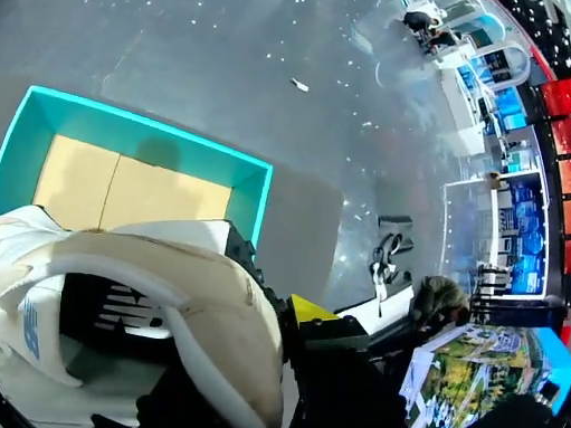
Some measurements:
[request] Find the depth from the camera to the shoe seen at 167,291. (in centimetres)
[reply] 6.3
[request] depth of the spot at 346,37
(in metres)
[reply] 2.051
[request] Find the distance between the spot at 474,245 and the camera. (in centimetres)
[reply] 392.7
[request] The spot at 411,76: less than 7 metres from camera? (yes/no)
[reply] yes
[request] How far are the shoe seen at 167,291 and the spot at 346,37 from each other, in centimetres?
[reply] 290.8
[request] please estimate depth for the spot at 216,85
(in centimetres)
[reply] 122.2
